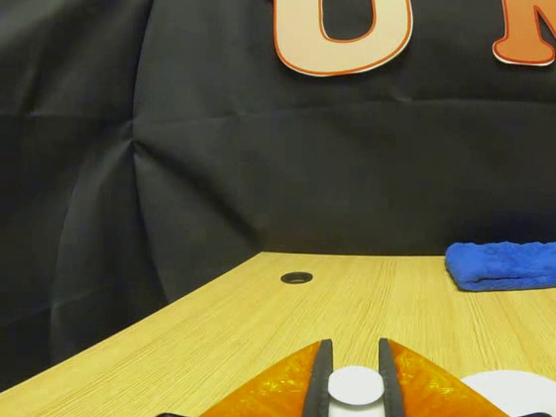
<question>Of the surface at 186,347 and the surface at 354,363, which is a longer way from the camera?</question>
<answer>the surface at 186,347</answer>
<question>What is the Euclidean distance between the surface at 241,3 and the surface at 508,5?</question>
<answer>approximately 54.8 cm</answer>
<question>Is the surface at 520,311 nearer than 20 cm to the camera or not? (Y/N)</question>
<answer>N</answer>
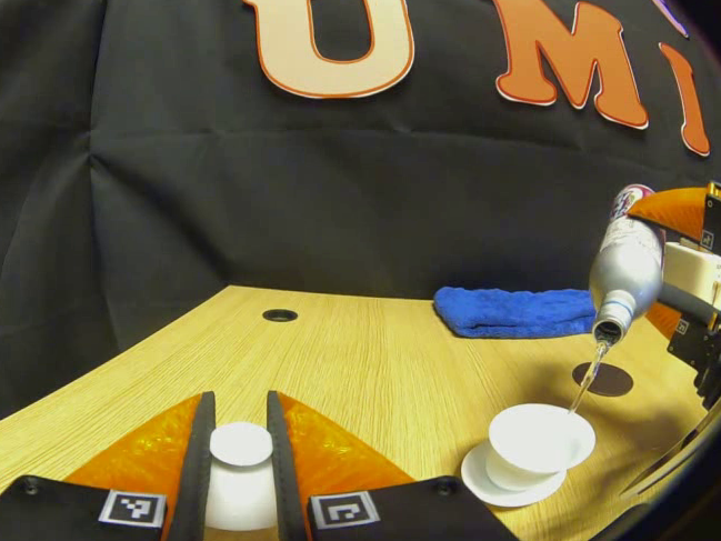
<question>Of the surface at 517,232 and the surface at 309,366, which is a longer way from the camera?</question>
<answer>the surface at 517,232</answer>
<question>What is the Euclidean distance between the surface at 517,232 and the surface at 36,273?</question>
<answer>approximately 83.6 cm</answer>
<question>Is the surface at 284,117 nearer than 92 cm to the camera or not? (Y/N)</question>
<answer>Y</answer>
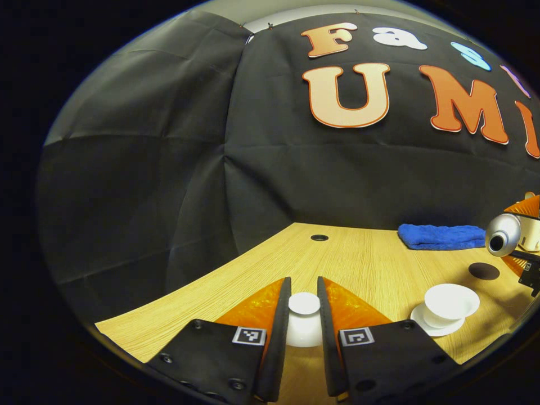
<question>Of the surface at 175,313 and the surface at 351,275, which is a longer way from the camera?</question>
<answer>the surface at 351,275</answer>
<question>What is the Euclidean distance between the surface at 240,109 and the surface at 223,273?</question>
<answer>approximately 67.4 cm</answer>
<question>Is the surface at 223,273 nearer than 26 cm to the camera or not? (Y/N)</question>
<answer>N</answer>
